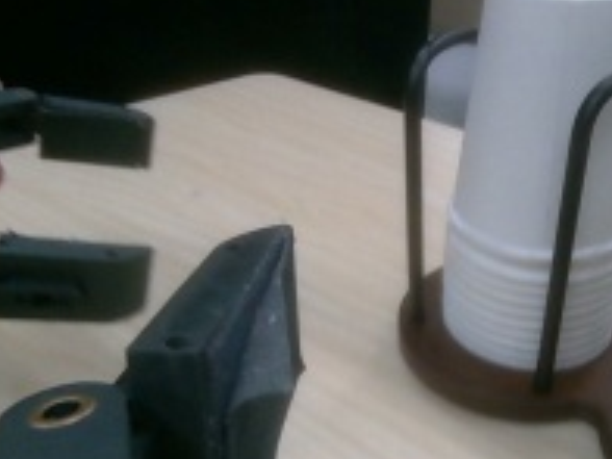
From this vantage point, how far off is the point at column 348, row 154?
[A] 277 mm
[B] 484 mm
B
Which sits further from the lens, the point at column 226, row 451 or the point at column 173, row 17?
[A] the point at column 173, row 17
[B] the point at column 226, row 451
A
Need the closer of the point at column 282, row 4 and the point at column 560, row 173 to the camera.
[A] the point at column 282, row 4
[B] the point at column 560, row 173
B
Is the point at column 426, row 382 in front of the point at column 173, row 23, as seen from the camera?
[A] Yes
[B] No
A
